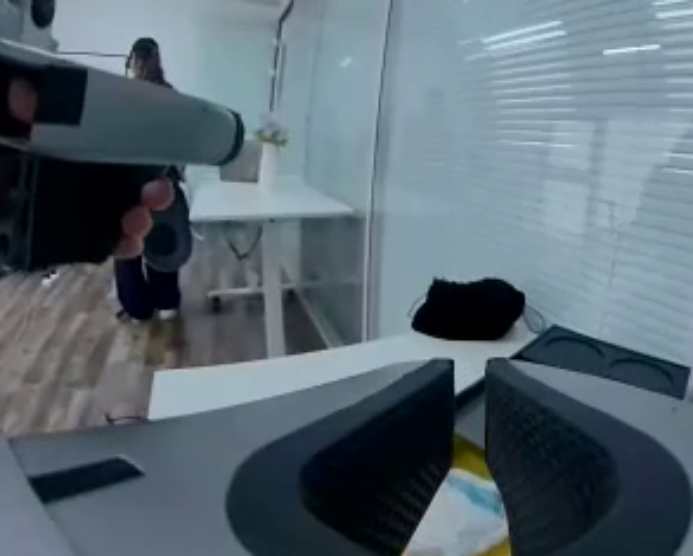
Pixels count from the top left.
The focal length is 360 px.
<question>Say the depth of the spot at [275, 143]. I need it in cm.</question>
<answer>160.2 cm.</answer>
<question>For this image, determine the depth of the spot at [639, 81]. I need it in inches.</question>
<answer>13.1 in.</answer>
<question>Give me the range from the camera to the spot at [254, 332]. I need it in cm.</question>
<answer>208.8 cm.</answer>
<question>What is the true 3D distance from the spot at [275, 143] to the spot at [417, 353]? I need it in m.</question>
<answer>1.333 m.</answer>
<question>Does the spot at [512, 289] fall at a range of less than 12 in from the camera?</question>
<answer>Nope.</answer>
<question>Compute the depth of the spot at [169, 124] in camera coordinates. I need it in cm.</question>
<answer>12.3 cm.</answer>
